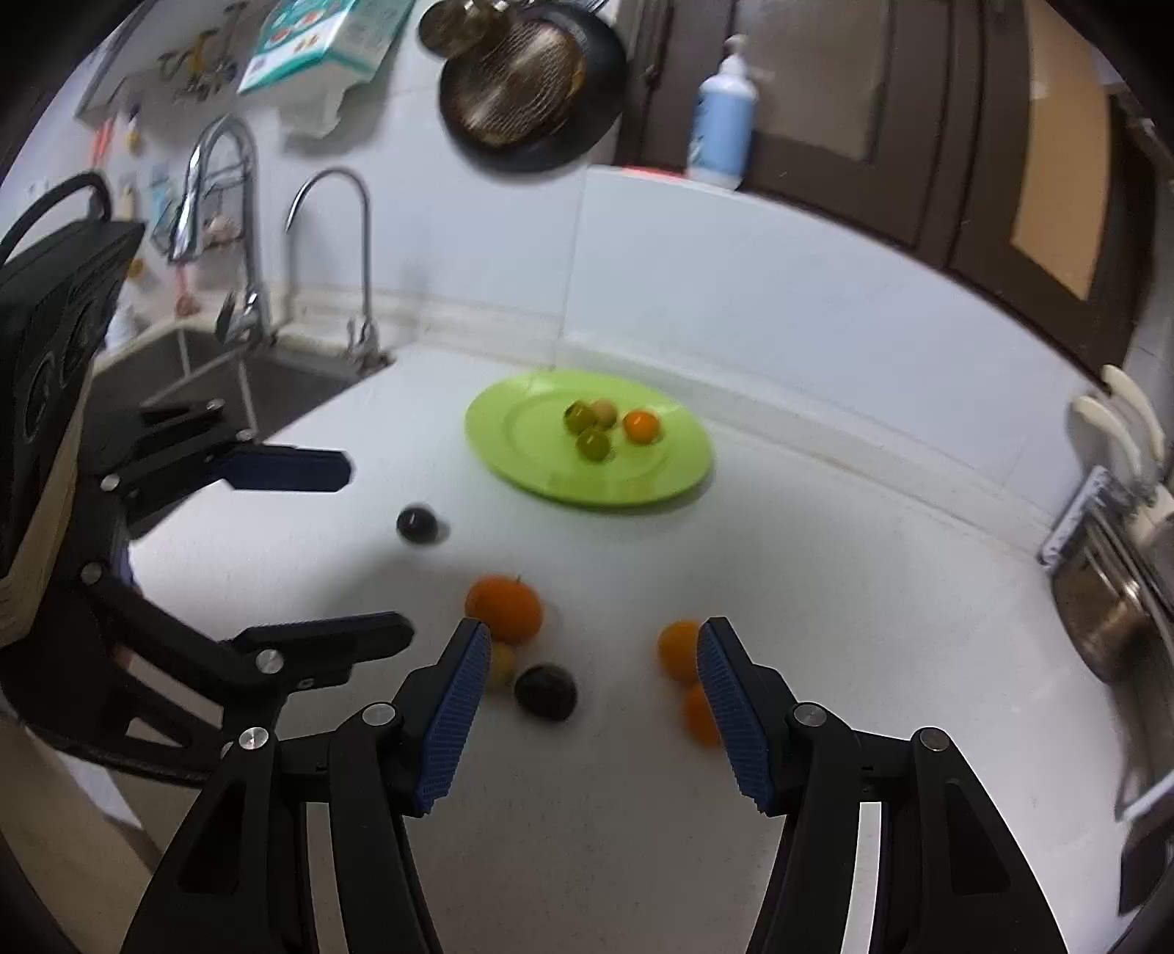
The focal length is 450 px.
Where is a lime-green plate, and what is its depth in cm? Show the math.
Position in the image: (515, 432)
Edges: (465, 418), (711, 459)
Apparent span = √((711 - 465)² + (459 - 418)²) = 249 px
Physical span ≈ 21.5 cm
Depth = focal length × physical span / apparent span = 450 × 21.5 / 249 = 38.9 cm
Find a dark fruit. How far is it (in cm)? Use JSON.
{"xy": [544, 690], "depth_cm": 19.5}
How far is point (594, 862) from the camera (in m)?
0.152
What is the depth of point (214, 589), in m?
0.216
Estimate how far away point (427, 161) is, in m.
0.409
